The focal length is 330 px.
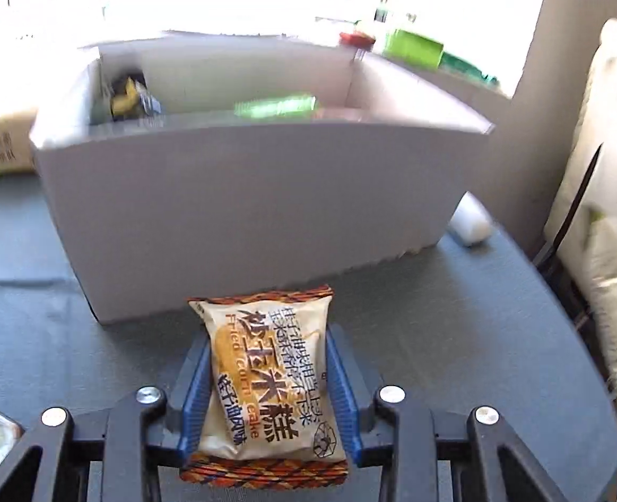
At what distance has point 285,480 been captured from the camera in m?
0.090

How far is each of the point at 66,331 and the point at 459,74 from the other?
692 mm

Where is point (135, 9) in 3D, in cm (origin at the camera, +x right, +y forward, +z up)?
(-43.1, 58.9, 64.0)

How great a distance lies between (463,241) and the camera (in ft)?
1.000

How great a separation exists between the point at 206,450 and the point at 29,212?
276 millimetres

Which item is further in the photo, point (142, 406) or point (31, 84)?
point (31, 84)

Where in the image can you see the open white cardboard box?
(255, 200)

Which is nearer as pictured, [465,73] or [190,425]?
[190,425]

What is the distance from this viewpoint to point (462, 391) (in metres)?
0.192

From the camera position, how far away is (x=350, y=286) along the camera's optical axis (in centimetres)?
24.1

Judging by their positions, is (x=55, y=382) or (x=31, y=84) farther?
(x=31, y=84)

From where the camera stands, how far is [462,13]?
59.5cm

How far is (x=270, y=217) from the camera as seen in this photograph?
0.176 metres

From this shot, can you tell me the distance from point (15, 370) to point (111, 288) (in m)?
0.088

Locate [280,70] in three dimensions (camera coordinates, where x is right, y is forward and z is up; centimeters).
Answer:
(-2.6, 31.0, 19.3)

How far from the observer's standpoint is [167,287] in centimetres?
17.8

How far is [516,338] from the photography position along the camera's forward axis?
0.234 meters

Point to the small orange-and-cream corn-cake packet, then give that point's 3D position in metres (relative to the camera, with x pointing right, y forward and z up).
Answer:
[268,385], at (-0.012, 0.099, -0.044)

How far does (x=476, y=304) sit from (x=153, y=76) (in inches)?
14.19
